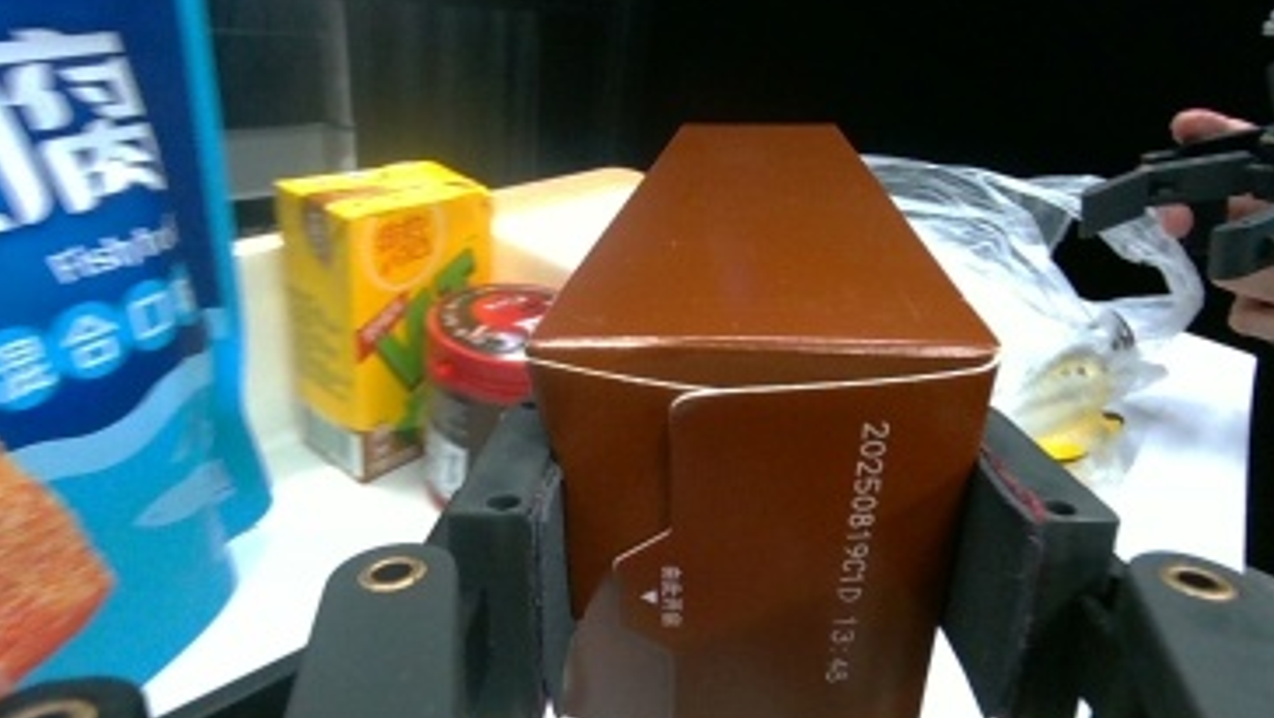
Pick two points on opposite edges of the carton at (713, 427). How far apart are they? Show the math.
Actual span ≈ 4.6 cm
Edge pixels: (535, 389), (963, 480)
Apparent span = √((963 − 535)² + (480 − 389)²) = 438 px
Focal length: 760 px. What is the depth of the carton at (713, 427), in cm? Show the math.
Distance from the camera = focal length × actual span ÷ apparent span = 760 × 4.6 ÷ 438 = 8.0 cm
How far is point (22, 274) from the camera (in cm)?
15.5
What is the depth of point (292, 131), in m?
1.676
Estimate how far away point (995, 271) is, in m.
0.468
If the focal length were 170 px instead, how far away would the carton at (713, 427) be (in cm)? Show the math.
Distance from the camera = focal length × actual span ÷ apparent span = 170 × 4.6 ÷ 438 = 1.8 cm
